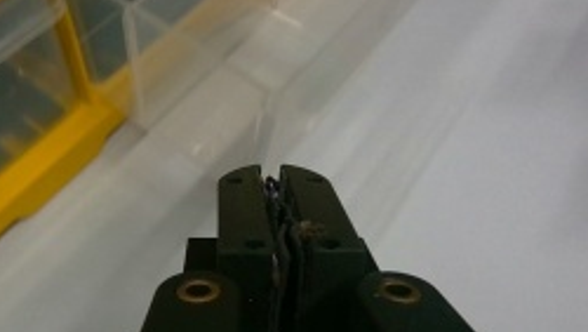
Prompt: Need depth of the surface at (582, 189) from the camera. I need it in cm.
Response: 30.0 cm

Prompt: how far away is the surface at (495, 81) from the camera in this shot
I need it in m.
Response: 0.334 m

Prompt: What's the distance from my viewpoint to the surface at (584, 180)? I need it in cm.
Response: 30.4 cm

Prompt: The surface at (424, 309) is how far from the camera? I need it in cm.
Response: 7.2 cm

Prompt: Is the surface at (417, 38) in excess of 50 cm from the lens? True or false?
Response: false

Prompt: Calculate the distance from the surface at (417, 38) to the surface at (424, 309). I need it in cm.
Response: 29.6 cm

